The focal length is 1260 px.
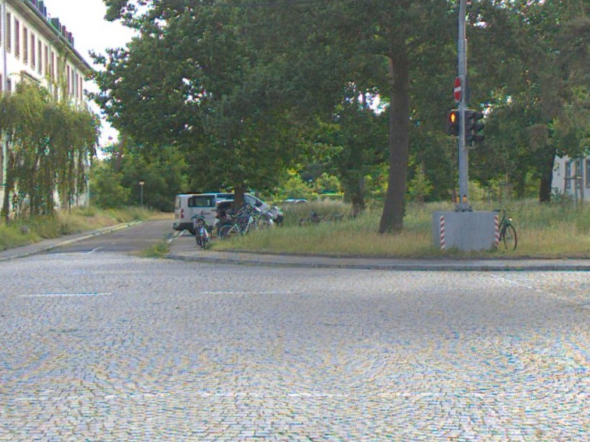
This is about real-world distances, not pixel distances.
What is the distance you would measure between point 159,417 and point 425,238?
28865 mm

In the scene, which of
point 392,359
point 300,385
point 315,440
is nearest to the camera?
point 315,440

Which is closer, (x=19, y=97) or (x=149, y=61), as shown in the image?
(x=149, y=61)

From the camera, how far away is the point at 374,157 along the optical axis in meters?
76.0

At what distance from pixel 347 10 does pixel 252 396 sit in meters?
25.6

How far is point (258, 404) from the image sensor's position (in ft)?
30.5

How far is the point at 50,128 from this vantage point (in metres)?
60.2

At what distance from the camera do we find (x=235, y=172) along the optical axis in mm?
51592

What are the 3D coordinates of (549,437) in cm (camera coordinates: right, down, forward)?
(164, 133, 811)

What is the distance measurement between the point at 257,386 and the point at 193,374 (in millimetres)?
838

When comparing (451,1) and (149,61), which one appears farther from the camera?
(149,61)

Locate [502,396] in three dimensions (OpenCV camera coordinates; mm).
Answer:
(1631, 1310, 9862)

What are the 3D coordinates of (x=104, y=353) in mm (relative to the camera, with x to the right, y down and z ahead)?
(-1888, 1253, 12520)

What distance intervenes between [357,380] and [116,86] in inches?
1595

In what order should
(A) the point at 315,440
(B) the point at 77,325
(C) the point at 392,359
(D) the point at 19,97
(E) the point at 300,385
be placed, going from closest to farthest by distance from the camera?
(A) the point at 315,440
(E) the point at 300,385
(C) the point at 392,359
(B) the point at 77,325
(D) the point at 19,97

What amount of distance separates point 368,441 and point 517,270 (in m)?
18.4

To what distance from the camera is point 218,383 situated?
10.4 m

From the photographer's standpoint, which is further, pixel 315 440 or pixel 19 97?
pixel 19 97

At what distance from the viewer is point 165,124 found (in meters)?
49.8

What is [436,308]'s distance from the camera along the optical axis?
17477 millimetres

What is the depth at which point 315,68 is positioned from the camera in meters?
34.3

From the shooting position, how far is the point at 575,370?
11119 millimetres

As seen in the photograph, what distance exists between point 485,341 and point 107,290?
9501 millimetres
